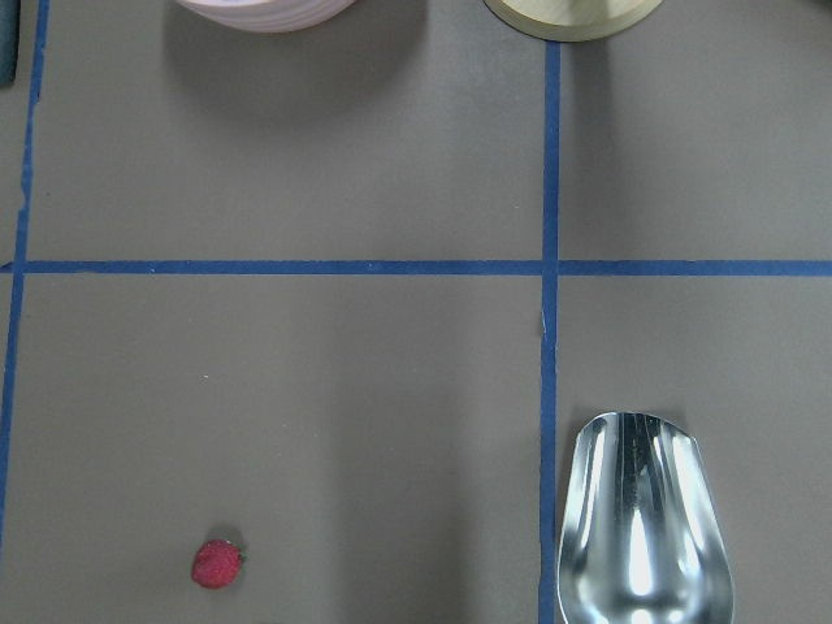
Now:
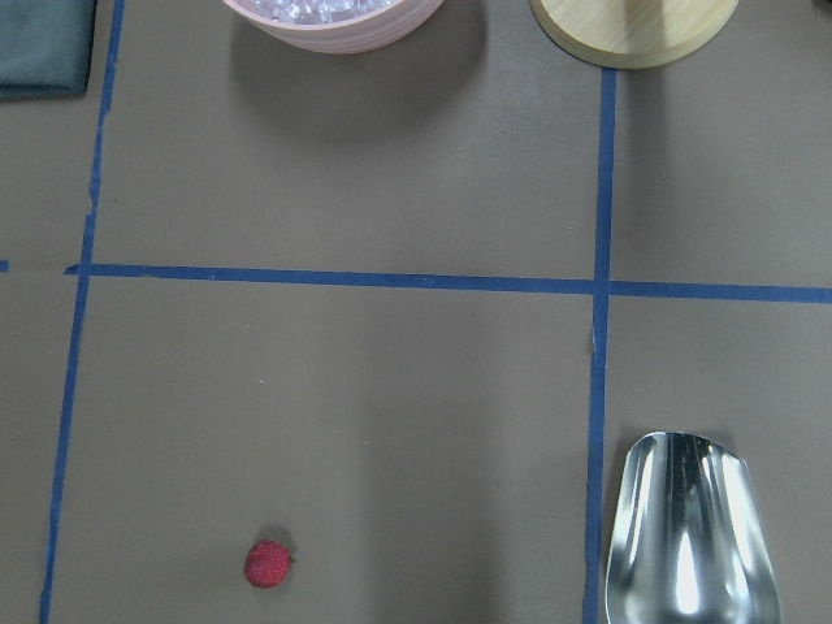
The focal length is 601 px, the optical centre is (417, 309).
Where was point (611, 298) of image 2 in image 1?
[560, 278]
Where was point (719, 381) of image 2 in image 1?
[670, 359]
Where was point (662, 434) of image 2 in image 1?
[613, 415]
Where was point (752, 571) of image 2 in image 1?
[703, 549]
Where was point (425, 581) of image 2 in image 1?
[380, 573]
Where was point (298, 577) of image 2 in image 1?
[251, 575]
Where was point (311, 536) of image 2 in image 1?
[263, 532]
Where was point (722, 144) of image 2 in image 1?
[668, 117]
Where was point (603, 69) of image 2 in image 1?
[547, 42]
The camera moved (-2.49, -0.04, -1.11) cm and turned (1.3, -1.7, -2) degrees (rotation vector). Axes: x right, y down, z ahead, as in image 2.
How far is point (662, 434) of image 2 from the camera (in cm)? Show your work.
In image 1: (613, 415)
Lens distortion: small
With the camera's turn undone = (613, 415) rotated by (-1.3, 1.7, 2) degrees = (630, 437)
Parallax in x = 630 - 662 = -32 px
Pixels from centre = 630 - 417 = 213 px
Depth = (focal length * move right - pixels from centre * move ahead) / parallax = (601 * (-2.49) - 213 * (-1.11)) / (-32) = (-1496.49 - (-236.43)) / (-32) = -1260.06 / (-32) = 39.4 cm
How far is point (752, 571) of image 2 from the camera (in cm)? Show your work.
In image 1: (703, 549)
Lens distortion: small
With the camera's turn undone = (703, 549) rotated by (-1.3, 1.7, 2) degrees = (719, 579)
Parallax in x = 719 - 752 = -33 px
Pixels from centre = 719 - 417 = 302 px
Depth = (focal length * move right - pixels from centre * move ahead) / parallax = (601 * (-2.49) - 302 * (-1.11)) / (-33) = (-1496.49 - (-335.22)) / (-33) = -1161.27 / (-33) = 35.2 cm
